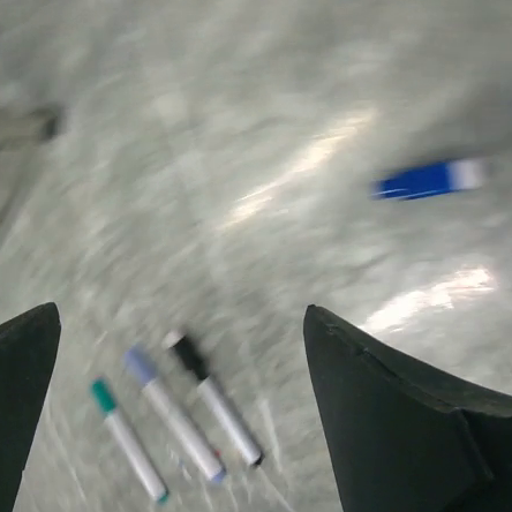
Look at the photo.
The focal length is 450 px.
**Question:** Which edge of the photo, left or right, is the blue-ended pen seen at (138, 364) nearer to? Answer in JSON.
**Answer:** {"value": "left"}

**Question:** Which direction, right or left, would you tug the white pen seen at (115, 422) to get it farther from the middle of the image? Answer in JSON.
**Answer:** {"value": "left"}

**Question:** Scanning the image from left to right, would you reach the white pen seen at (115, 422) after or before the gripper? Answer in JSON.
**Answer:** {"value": "before"}

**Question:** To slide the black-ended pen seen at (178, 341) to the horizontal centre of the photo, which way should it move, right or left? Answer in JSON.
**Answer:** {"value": "right"}

